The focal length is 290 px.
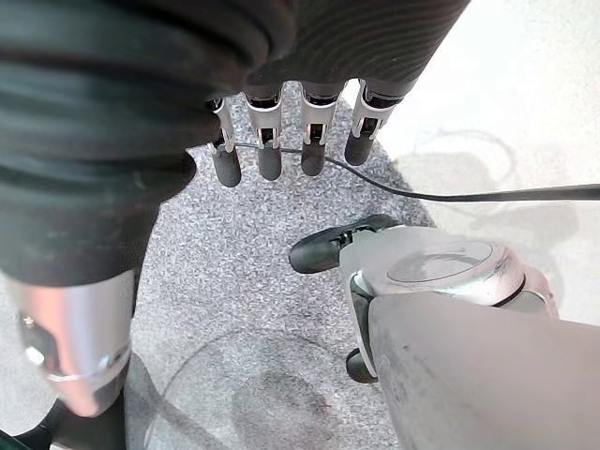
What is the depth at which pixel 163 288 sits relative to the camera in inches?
24.46

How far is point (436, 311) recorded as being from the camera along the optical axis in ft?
0.497

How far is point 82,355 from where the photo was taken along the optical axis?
0.204 ft

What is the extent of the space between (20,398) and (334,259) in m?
0.819

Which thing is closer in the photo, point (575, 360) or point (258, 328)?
point (575, 360)

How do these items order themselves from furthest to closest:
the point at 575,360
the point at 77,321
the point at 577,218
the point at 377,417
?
the point at 377,417 → the point at 577,218 → the point at 575,360 → the point at 77,321

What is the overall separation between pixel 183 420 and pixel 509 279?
72.4 cm

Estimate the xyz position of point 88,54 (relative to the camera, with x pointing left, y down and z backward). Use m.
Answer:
(0.022, -0.021, -0.033)

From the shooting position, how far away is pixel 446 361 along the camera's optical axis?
112 mm

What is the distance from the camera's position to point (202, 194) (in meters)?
0.574

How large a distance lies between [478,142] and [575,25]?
22.8 cm

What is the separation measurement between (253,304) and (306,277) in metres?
0.120

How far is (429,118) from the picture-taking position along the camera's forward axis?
19.97 inches

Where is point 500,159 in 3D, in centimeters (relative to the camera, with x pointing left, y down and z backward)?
(-35.9, -13.6, -50.1)

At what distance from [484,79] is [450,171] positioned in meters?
0.153

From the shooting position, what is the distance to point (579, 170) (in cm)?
48.5

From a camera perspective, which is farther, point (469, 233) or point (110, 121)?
point (469, 233)

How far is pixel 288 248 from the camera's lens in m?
0.567

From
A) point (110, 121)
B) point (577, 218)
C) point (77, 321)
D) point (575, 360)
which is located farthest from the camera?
point (577, 218)

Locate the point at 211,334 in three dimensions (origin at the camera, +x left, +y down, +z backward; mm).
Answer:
(155, 195, -622)

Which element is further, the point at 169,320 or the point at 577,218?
the point at 169,320

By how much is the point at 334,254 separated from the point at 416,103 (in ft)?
0.956

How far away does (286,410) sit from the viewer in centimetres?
62.1
